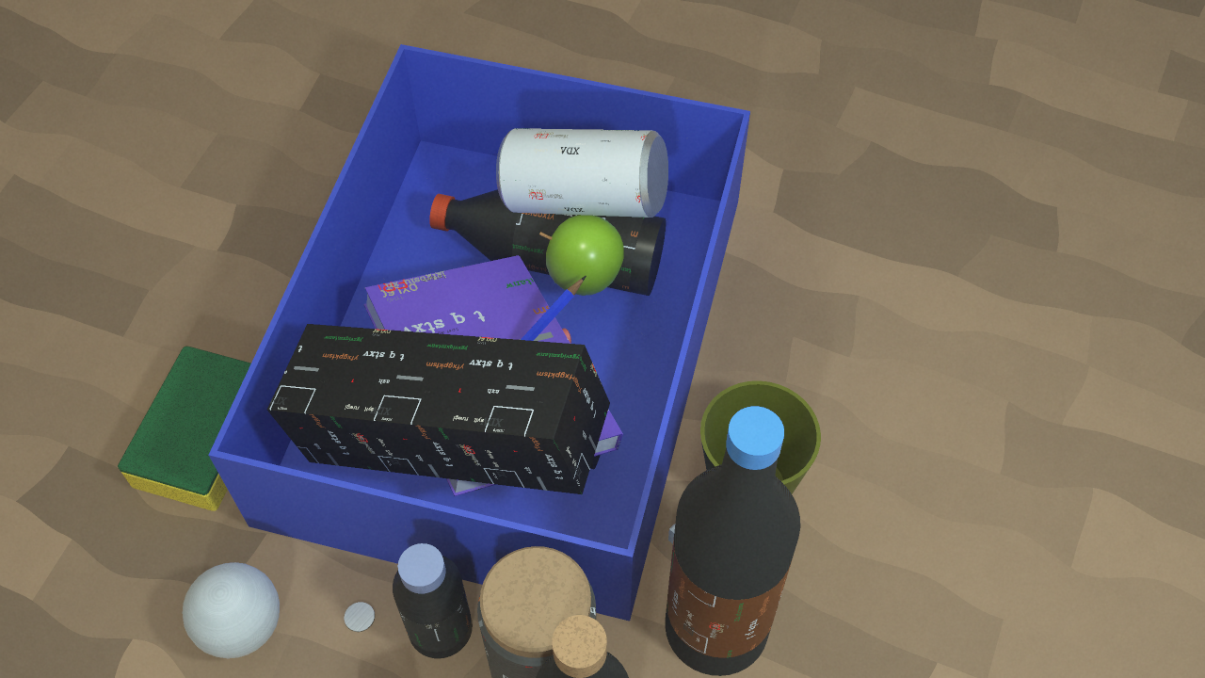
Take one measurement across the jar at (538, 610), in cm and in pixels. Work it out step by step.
True size: about 7.4 cm
Edge pixels: (480, 624), (594, 597)
Apparent size = sqrt((594 - 480)^2 + (624 - 597)^2) = 117 px
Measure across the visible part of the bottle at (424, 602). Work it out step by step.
True size: about 4.5 cm
Edge pixels: (399, 611), (464, 589)
Apparent size = sqrt((464 - 399)^2 + (611 - 589)^2) = 69 px
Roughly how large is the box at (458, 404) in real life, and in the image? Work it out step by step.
True size: about 22.6 cm
Edge pixels: (279, 383), (603, 422)
Apparent size = sqrt((603 - 279)^2 + (422 - 383)^2) = 326 px
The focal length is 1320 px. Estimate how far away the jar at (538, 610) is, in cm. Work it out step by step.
Depth = focal length * true size / apparent size = 1320 * 7.4 / 117 = 83.5 cm
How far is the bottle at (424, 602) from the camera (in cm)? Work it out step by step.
Depth = focal length * true size / apparent size = 1320 * 4.5 / 69 = 86.1 cm
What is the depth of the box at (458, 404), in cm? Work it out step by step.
Depth = focal length * true size / apparent size = 1320 * 22.6 / 326 = 91.5 cm
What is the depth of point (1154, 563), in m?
0.987
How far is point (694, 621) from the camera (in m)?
0.869
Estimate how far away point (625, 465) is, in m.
1.029
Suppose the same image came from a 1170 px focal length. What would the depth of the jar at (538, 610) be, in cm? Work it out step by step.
Depth = focal length * true size / apparent size = 1170 * 7.4 / 117 = 74.0 cm
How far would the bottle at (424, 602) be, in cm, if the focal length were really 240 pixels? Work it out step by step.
Depth = focal length * true size / apparent size = 240 * 4.5 / 69 = 15.7 cm
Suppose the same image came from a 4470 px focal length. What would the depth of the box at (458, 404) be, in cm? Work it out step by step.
Depth = focal length * true size / apparent size = 4470 * 22.6 / 326 = 309.9 cm
